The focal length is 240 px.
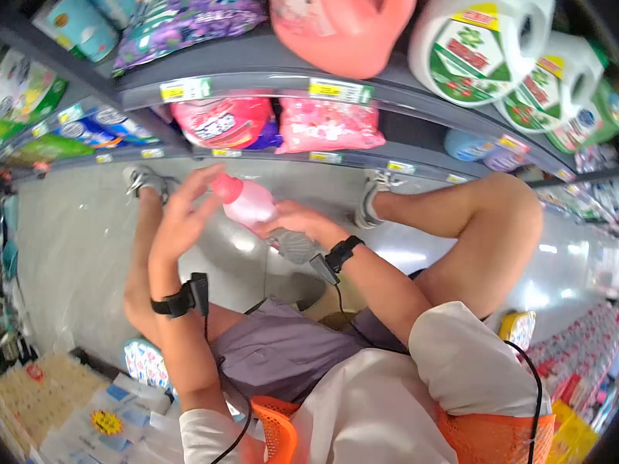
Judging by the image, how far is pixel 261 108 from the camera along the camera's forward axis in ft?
1.684

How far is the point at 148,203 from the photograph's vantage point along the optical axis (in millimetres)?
573

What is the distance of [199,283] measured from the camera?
344 mm

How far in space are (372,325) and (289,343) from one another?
195mm

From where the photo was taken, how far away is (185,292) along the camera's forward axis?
322mm

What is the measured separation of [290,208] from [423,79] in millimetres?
358

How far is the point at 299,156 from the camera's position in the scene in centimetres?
67.7

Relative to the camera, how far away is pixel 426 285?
41.4cm

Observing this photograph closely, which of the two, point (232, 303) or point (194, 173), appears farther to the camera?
point (232, 303)

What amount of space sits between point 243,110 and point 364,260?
0.418 meters

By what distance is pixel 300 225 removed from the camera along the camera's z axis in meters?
0.472

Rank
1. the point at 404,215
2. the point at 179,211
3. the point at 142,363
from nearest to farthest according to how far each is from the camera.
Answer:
the point at 179,211 → the point at 404,215 → the point at 142,363

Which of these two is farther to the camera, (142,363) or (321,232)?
(142,363)

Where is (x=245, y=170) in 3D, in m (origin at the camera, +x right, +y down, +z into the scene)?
(-0.221, -0.215, 0.792)

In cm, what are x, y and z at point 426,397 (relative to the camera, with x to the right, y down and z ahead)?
(15.6, 21.7, 22.9)

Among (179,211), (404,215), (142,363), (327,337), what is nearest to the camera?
(179,211)

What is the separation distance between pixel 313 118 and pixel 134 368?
1064mm

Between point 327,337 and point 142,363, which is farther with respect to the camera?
point 142,363

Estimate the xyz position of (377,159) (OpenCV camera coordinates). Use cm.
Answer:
(21.0, -22.1, 68.6)

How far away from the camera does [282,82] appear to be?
0.304 meters

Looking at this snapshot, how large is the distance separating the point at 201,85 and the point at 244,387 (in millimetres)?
511

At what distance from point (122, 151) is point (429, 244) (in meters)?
1.165

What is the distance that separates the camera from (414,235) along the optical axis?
77.7 centimetres
